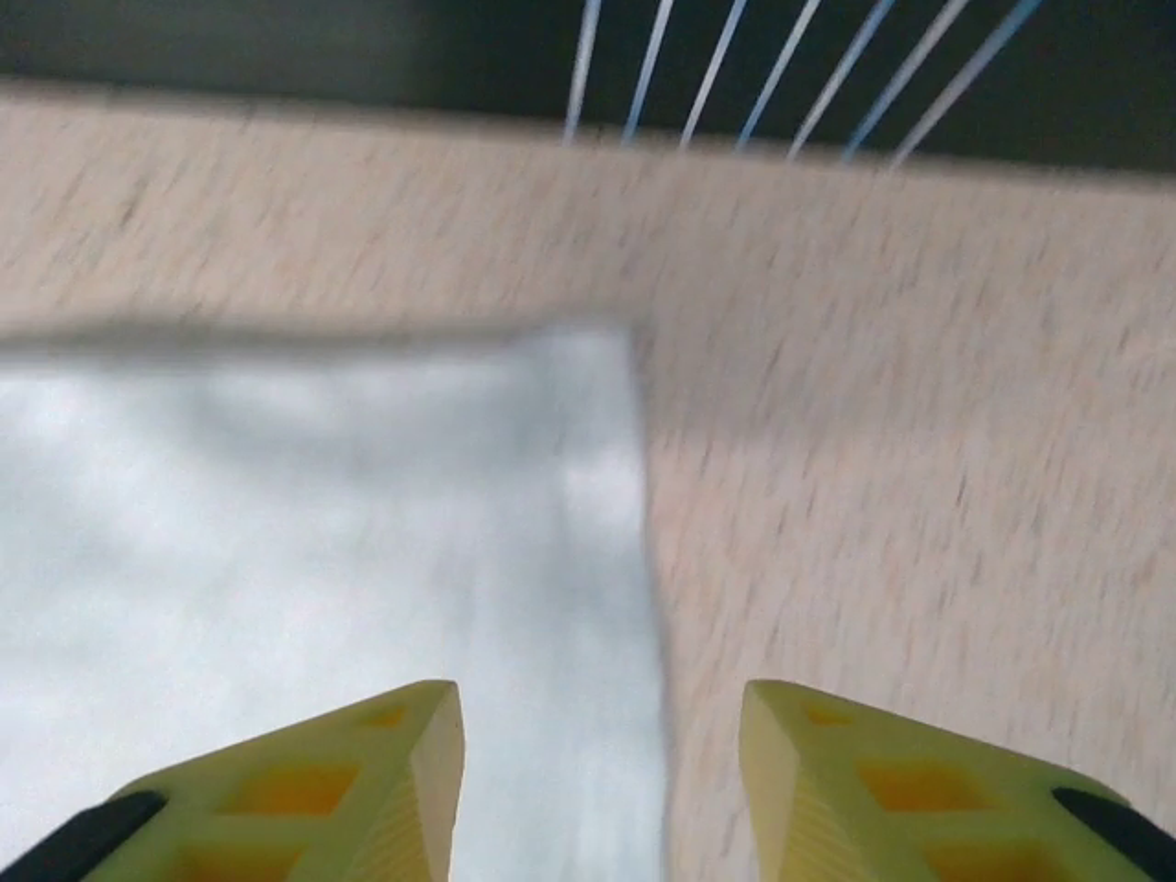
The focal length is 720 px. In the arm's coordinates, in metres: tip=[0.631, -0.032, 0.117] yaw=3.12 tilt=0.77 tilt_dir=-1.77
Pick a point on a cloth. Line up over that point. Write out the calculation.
Cloth: at (263, 533)
Where the gripper would land: (537, 691)
Gap right in the picture ≈ -0.070 m
Gap up in the picture ≈ 0.039 m
Picture right, in the arm's axes = (cos(yaw), sin(yaw)) = (cos(3.12), sin(3.12)) = (-1.000, 0.022)
Picture up, in the arm's axes = (-sin(yaw), cos(yaw)) = (-0.022, -1.000)
Move = gap right · picture right + gap up · picture up = -0.070 · (-1.000, 0.022) + 0.039 · (-0.022, -1.000) = (0.069, -0.041) m
Target = tip + move = (0.631, -0.032) + (0.069, -0.041) = (0.700, -0.073) m
Length of the move = √(0.069² + (-0.041)²) = 0.080 m
Lined up before the move (within 0.02 m)? 0.080 ≥ 0.02, so no
